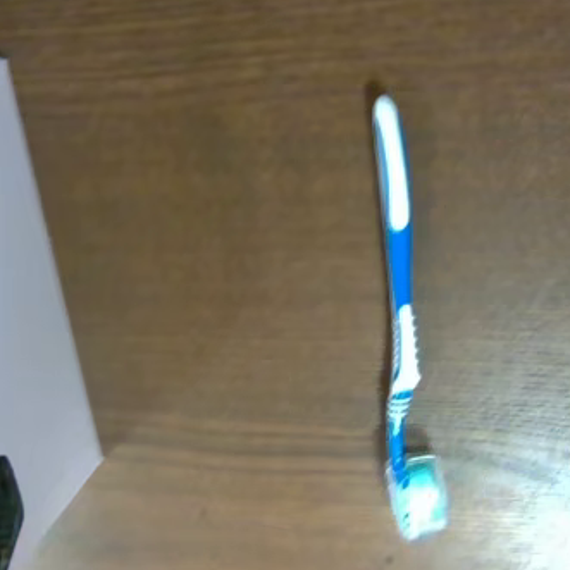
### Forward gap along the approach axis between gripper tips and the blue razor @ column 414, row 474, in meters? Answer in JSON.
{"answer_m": 0.117}

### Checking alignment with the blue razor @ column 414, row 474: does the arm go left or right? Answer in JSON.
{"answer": "right"}

